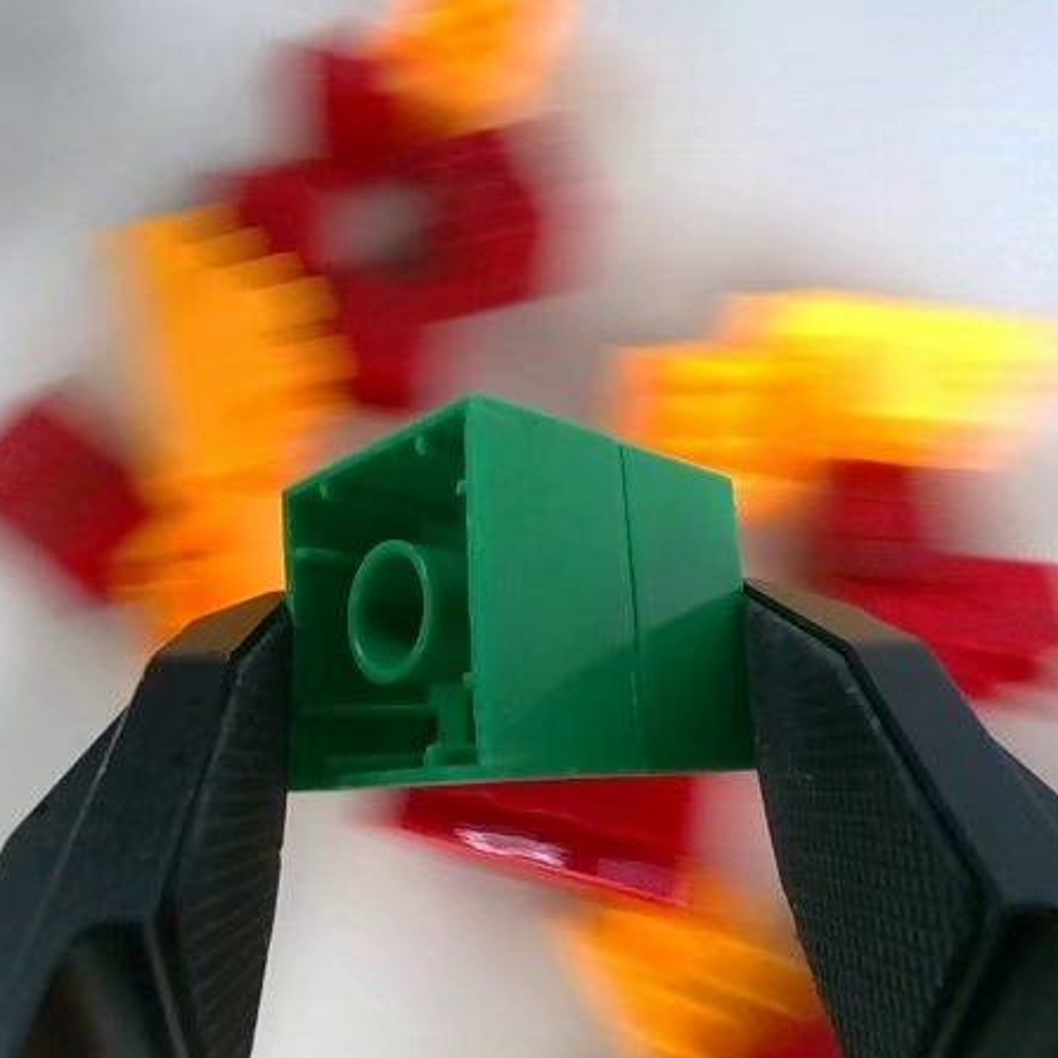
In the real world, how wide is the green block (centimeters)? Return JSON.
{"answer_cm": 5.0}

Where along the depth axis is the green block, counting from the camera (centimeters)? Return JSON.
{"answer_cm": 8.4}

